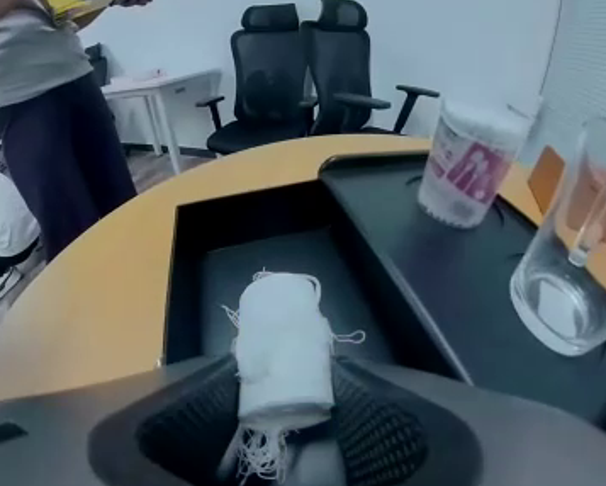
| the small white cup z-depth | 14 centimeters |
